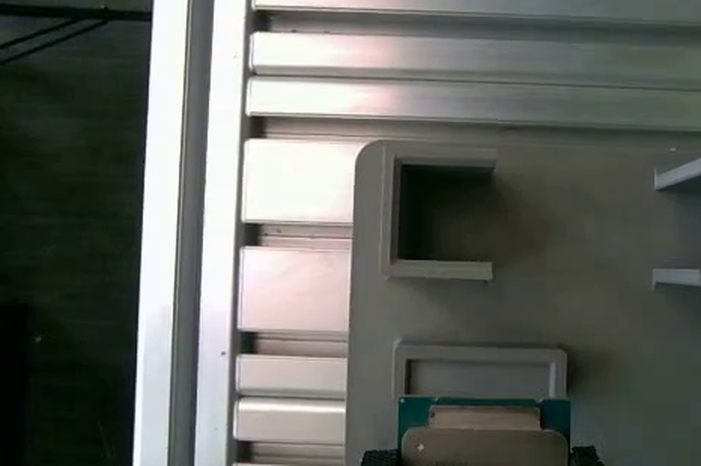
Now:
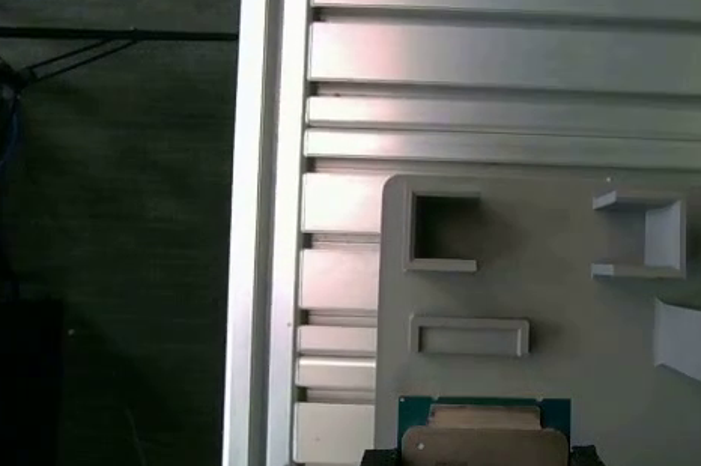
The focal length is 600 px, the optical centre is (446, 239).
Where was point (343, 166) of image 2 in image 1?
[302, 129]
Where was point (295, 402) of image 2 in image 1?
[233, 462]
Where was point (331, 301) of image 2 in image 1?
[284, 320]
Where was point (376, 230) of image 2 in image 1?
[348, 220]
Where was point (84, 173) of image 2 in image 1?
[54, 166]
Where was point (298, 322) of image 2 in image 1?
[238, 350]
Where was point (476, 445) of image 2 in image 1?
moved
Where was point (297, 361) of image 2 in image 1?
[235, 406]
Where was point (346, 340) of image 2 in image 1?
[305, 375]
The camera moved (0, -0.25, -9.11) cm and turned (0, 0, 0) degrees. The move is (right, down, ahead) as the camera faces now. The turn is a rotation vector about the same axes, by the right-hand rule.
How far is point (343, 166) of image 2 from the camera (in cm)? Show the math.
In image 1: (302, 129)
Lens distortion: small
Without the rotation = (302, 129) rotated by (0, 0, 0) degrees = (302, 129)
Shift in x = 302 - 343 = -41 px
Pixels from centre = 302 - 446 = -144 px
Depth = (focal length · move right - pixels from centre · move ahead) / shift = (600 · 0 - (-144) · (-9.11)) / (-41) = (0 - 1311.84) / (-41) = -1311.84 / (-41) = 32.0 cm
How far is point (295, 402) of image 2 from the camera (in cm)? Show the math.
In image 1: (233, 462)
Lens distortion: small
Without the rotation = (233, 462) rotated by (0, 0, 0) degrees = (233, 462)
Shift in x = 233 - 295 = -62 px
Pixels from centre = 233 - 446 = -213 px
Depth = (focal length · move right - pixels from centre · move ahead) / shift = (600 · 0 - (-213) · (-9.11)) / (-62) = (0 - 1940.43) / (-62) = -1940.43 / (-62) = 31.3 cm
